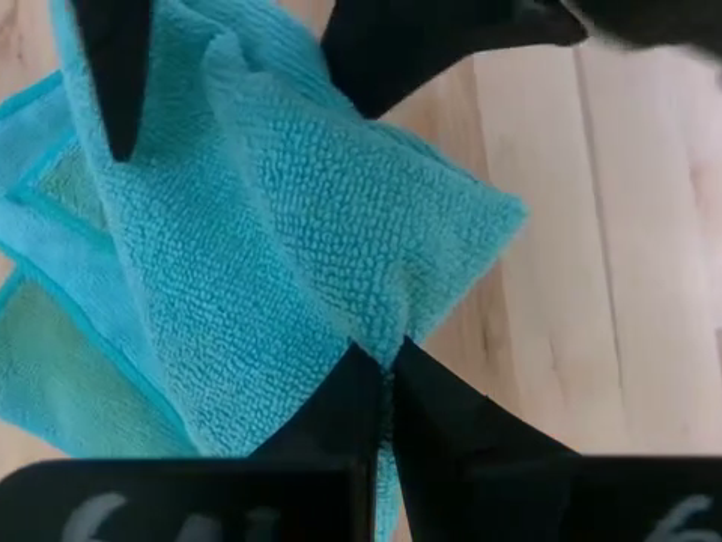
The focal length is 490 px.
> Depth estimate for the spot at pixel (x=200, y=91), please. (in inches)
Roughly 4.8 inches from the viewpoint.
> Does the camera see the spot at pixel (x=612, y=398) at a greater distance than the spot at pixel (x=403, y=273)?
yep
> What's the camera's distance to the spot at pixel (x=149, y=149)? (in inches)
That's 4.8 inches.
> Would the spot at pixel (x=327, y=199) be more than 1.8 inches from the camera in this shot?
yep
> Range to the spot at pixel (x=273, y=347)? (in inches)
About 4.6 inches.
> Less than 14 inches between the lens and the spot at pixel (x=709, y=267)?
yep
